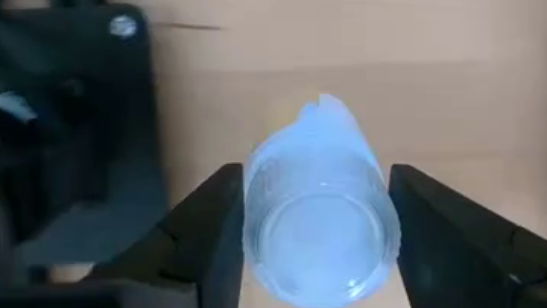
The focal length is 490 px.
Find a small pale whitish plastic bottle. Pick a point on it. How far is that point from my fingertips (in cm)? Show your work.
Where the fingertips would meet: pixel (319, 190), depth: about 11.0 cm
Small pale whitish plastic bottle: pixel (321, 237), depth: about 9.5 cm
Ahead = object depth - fingertip depth = 9.5 - 11.0 = -1.5 cm
Right of the fingertips: about -0.1 cm
Down from the fingertips: about 0.7 cm
Distance = sqrt(ahead^2 + right^2 + down^2) = sqrt((-1.5)^2 + (-0.1)^2 + 0.7^2) = 1.7 cm
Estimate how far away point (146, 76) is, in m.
0.219
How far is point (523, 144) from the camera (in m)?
0.241
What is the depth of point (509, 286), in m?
0.058
